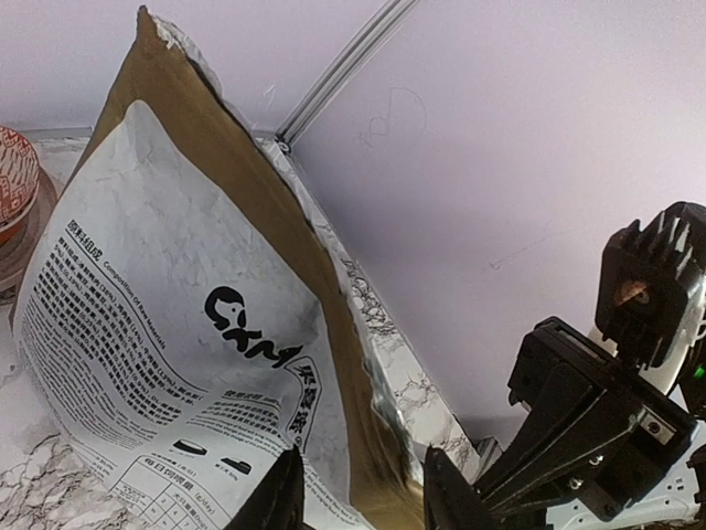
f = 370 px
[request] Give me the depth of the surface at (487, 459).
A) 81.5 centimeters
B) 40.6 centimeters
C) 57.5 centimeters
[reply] C)
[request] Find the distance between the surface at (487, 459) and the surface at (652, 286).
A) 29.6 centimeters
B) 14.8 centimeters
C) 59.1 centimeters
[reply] C)
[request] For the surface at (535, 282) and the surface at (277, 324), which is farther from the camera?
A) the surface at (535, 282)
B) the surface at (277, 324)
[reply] A)
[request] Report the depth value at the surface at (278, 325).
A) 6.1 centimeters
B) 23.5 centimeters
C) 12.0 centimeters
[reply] C)
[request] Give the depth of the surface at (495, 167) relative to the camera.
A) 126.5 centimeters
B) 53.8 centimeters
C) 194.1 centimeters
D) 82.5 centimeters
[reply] B)
